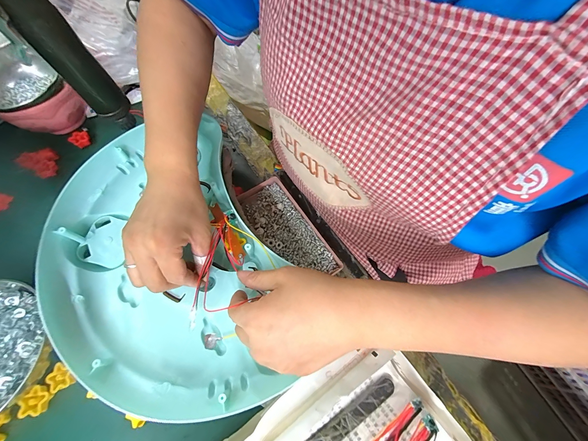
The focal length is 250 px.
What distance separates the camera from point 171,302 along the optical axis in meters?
0.270

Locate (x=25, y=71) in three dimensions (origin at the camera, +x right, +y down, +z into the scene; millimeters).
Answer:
(-396, -221, 373)

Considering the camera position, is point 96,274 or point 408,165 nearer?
point 408,165

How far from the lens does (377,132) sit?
0.153m

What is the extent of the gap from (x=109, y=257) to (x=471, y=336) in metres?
0.344

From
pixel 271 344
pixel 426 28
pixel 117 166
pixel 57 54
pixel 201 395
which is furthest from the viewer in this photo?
pixel 117 166

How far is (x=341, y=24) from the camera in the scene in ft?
0.460

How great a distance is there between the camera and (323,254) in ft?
1.051

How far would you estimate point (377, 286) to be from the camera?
183 mm

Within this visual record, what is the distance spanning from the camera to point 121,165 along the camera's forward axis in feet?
1.038

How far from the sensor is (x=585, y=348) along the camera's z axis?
158 mm

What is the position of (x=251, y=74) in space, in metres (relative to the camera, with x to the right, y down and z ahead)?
(-0.146, -0.503, 0.870)

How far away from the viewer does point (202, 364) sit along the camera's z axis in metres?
0.238

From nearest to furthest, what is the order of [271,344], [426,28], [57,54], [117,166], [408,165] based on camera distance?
[426,28]
[408,165]
[271,344]
[57,54]
[117,166]

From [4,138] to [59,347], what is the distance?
383 millimetres

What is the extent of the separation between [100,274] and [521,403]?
121.3cm

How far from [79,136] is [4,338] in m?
0.286

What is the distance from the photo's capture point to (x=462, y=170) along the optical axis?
0.137m

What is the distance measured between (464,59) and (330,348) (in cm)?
18.7

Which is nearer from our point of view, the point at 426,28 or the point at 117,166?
the point at 426,28

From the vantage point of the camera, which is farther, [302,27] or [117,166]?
[117,166]

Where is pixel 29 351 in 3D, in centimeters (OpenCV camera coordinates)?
(-25.1, 12.5, 24.0)

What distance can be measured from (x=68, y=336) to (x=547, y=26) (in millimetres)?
365
